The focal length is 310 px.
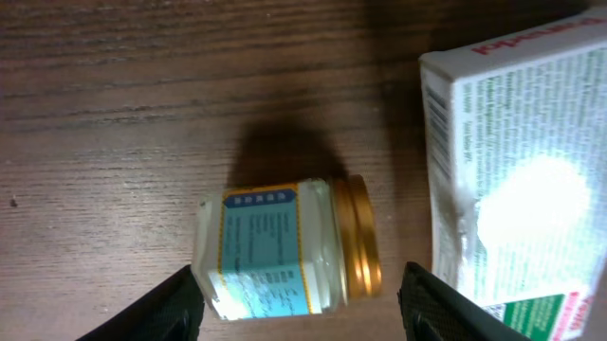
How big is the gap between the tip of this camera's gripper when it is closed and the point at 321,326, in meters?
0.079

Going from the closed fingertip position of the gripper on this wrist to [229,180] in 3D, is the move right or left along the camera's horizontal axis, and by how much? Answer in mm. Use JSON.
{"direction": "left", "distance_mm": 27}

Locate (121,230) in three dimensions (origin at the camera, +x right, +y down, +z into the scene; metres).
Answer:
(-0.074, 0.024, 0.124)

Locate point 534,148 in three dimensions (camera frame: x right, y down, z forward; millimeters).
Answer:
(58, -6, 77)

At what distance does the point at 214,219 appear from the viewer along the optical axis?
8.5 cm

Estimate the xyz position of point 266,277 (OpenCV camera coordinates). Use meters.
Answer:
(-0.010, 0.028, 0.080)

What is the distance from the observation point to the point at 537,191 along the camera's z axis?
8.3 centimetres

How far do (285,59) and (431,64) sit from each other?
41mm

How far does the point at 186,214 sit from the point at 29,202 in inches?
2.33

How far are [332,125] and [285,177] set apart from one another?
0.084 feet

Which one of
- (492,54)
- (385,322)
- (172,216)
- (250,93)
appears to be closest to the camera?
(492,54)

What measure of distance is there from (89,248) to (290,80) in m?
0.111

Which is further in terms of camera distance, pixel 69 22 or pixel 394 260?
pixel 394 260

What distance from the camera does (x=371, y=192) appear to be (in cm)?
11.7

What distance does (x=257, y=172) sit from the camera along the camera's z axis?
11.2 centimetres

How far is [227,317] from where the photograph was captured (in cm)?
9.0

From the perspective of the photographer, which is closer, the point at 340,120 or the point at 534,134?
the point at 534,134

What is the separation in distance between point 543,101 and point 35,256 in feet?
0.620

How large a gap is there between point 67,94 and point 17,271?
0.310 ft

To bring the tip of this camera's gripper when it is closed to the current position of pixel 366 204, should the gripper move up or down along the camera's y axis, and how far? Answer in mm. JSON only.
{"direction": "up", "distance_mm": 24}

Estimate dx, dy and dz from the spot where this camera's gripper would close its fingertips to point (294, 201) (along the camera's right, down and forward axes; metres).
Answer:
(-0.002, -0.025, -0.010)

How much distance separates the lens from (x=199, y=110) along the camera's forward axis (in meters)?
0.100

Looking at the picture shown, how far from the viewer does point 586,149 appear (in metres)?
0.077

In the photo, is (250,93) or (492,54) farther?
(250,93)

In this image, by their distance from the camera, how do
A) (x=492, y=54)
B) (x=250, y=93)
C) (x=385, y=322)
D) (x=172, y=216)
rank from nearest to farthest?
1. (x=492, y=54)
2. (x=250, y=93)
3. (x=172, y=216)
4. (x=385, y=322)

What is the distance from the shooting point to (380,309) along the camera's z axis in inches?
6.02

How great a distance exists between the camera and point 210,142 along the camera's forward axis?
0.105 m
